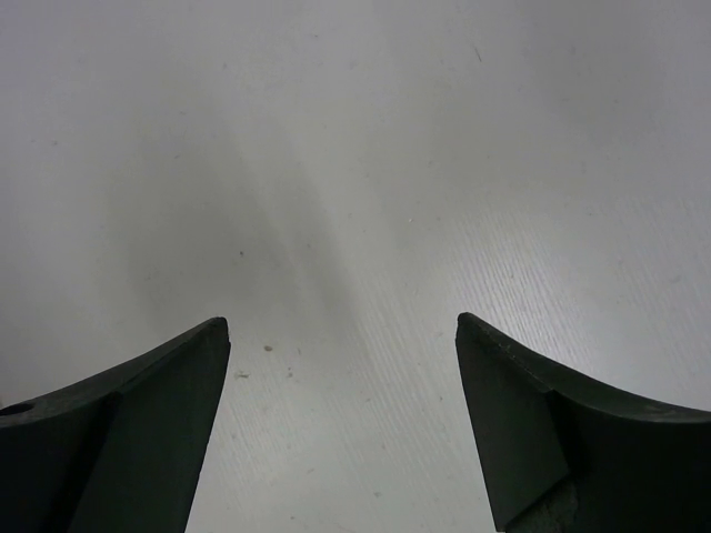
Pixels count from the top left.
Need the farther of the point at 37,366 and the point at 538,500 from the camera. Tell me briefly.
The point at 37,366 is further away.
farther from camera: the point at 157,369 than the point at 303,214? Reply YES or NO.
NO
What depth would a depth sensor at the camera report for the point at 30,160? Tell me briefly.
That's 12.7 in.
Checking: how far is the point at 500,128 from my camera right now? Tell me briefly.
The point at 500,128 sits about 11.9 in away.
What's the distance between the point at 37,366 and the point at 157,338? Tell me briefly.
My estimate is 3.8 in.
For this image, determine the depth of the point at 157,338. Tell me briefly.
12.5 in from the camera.
how far is the point at 538,500 from the point at 303,214 in real life
Tell me briefly.
My estimate is 10.0 in.
